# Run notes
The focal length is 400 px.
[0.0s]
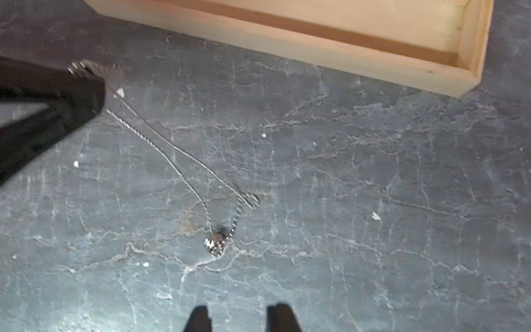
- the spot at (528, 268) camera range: 281 millimeters
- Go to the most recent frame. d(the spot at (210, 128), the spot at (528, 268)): 232 millimeters
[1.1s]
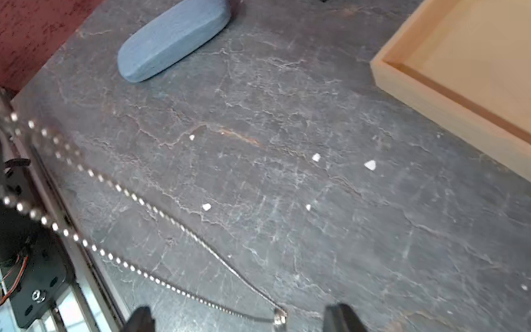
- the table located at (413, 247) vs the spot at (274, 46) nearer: The table located at (413, 247)
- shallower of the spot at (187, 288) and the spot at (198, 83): The spot at (187, 288)
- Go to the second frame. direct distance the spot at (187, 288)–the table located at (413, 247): 195 millimeters
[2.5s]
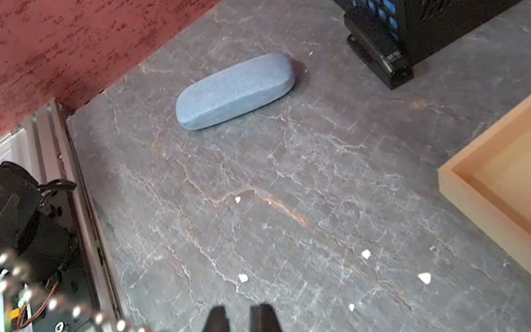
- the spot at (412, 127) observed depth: 418 millimeters
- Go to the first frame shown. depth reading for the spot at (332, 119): 302 millimeters
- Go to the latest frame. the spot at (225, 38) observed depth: 599 millimeters
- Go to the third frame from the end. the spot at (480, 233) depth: 286 millimeters
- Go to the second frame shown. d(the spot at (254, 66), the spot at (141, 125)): 151 millimeters
